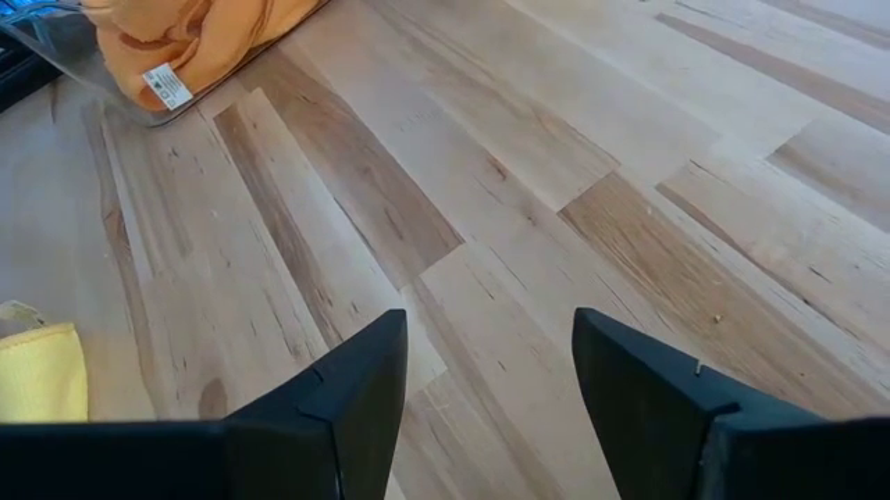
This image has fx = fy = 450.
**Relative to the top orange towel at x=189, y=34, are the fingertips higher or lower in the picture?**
lower

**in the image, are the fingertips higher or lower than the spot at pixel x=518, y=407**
higher

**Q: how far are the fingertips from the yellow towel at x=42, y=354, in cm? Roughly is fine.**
26

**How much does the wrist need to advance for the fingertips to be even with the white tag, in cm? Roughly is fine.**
27

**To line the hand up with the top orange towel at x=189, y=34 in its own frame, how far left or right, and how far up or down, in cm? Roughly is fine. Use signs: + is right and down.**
(-21, -9)

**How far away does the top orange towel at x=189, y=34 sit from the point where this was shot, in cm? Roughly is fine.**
34

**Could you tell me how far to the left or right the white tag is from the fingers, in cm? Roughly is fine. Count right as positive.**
-23

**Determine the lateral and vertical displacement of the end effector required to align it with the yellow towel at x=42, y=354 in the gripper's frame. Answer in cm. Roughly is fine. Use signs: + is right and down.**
(-22, 8)

